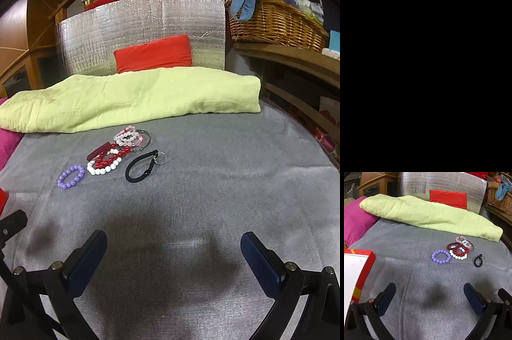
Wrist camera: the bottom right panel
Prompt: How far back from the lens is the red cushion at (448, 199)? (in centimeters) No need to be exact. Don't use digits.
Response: Sixty-four centimetres.

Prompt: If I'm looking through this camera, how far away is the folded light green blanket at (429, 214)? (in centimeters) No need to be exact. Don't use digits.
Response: Thirty-two centimetres.

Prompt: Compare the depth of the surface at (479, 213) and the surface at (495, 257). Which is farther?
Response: The surface at (479, 213).

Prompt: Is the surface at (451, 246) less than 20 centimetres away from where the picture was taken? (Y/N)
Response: N.

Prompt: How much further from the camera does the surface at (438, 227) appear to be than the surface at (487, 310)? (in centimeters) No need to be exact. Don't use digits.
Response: Thirty-one centimetres.

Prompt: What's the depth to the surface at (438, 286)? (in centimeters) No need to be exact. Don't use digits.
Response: Seventeen centimetres.

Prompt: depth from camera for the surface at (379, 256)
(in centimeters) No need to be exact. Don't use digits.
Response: Twenty-two centimetres.

